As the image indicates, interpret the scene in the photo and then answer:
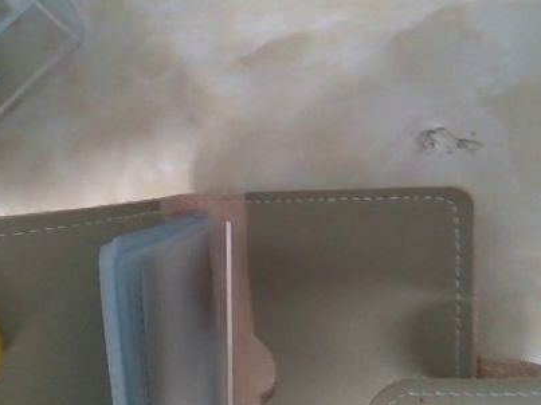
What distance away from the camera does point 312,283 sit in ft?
0.394

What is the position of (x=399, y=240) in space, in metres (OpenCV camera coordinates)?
(0.028, 0.009, 0.119)

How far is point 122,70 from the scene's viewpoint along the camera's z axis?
0.528 ft

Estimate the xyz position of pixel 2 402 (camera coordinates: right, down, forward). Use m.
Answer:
(-0.053, 0.039, 0.097)

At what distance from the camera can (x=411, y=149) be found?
0.137 m

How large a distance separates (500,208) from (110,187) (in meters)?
0.112

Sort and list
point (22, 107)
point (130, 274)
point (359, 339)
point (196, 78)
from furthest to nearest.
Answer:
point (22, 107) > point (196, 78) > point (359, 339) > point (130, 274)

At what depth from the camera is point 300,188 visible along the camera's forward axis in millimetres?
147

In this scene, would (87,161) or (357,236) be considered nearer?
(357,236)

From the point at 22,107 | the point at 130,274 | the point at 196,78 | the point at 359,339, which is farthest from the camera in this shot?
the point at 22,107

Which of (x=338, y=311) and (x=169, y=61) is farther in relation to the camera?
(x=169, y=61)

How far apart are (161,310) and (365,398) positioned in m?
0.053

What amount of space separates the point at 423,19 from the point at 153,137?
0.080 m

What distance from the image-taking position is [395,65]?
0.447ft

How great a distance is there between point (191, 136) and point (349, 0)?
0.056 m

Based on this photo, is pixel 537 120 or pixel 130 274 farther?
pixel 537 120

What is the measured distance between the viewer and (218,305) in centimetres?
12.4

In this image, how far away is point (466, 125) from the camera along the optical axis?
5.22 inches

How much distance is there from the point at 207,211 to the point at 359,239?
0.122 feet

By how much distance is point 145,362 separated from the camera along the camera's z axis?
93mm

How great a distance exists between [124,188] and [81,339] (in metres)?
0.073

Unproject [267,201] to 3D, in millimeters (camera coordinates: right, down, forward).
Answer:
(-1, 0, 126)

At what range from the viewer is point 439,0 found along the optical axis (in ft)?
0.432
